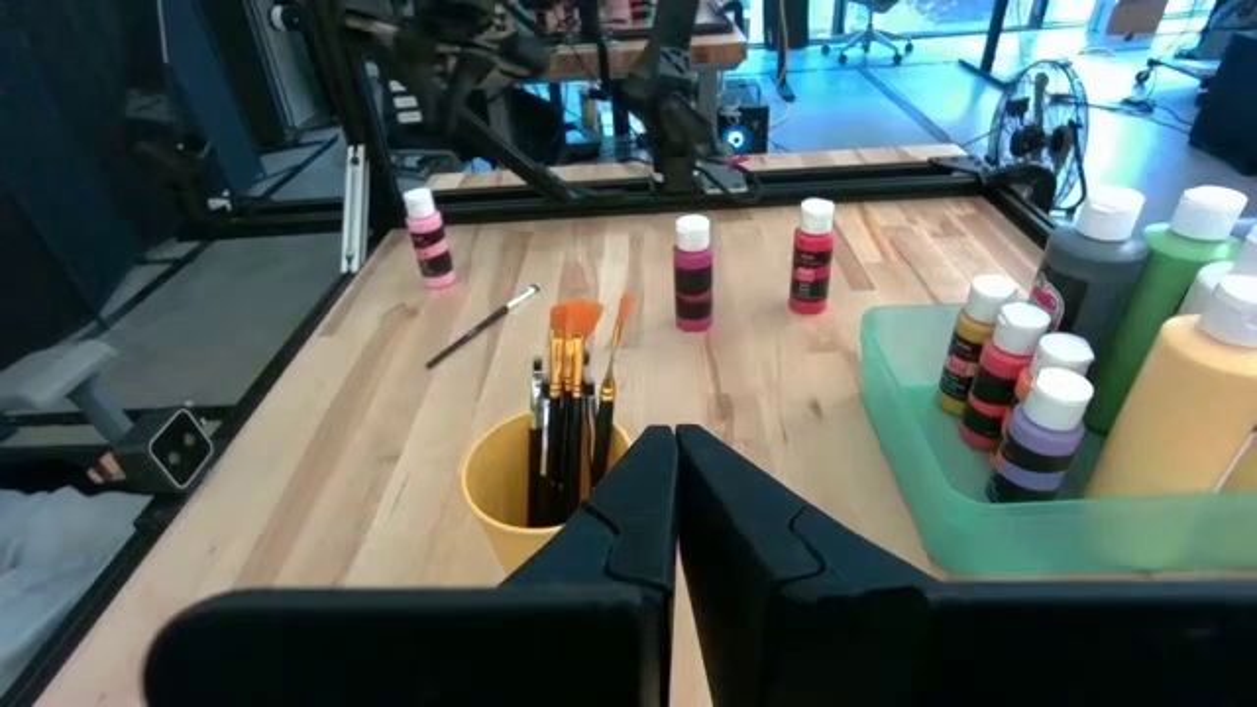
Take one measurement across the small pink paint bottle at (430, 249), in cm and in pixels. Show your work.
Physical span ≈ 9.9 cm
Endpoints: (416, 190), (440, 287)
Span in the image = √((440 - 416)² + (287 - 190)²) = 100 px
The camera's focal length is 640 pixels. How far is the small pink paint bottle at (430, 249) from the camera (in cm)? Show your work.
Distance from the camera = focal length × physical span / span in the image = 640 × 9.9 / 100 = 63.4 cm
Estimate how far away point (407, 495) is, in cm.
42.6
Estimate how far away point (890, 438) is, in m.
0.41
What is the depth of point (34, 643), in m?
0.36
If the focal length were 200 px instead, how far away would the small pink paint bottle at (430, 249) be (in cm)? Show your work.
Distance from the camera = focal length × physical span / span in the image = 200 × 9.9 / 100 = 19.8 cm
